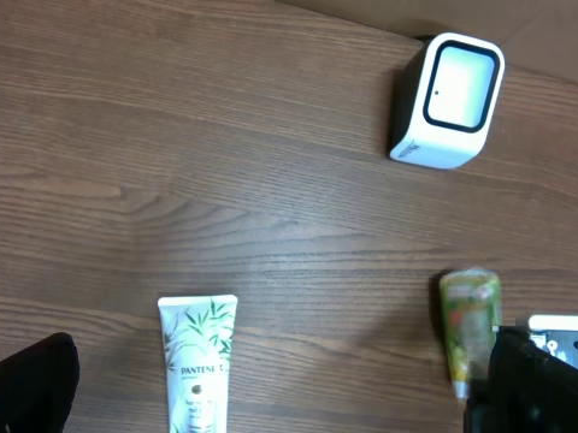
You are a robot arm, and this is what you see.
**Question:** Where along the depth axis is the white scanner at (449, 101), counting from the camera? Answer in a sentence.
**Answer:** The white scanner at (449, 101) appears at a camera distance of 40.5 cm.

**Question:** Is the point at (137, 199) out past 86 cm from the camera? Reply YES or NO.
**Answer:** NO

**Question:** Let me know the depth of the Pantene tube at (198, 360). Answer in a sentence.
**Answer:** The depth at the Pantene tube at (198, 360) is 36.4 cm.

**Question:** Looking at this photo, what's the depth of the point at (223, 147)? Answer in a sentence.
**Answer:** The camera sees the point at (223, 147) at a depth of 42.2 cm.

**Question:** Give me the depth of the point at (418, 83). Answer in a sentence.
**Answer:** Relative to the camera, the point at (418, 83) sits at a depth of 40.3 cm.

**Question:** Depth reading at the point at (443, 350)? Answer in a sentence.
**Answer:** The distance from the camera to the point at (443, 350) is 44.3 cm.

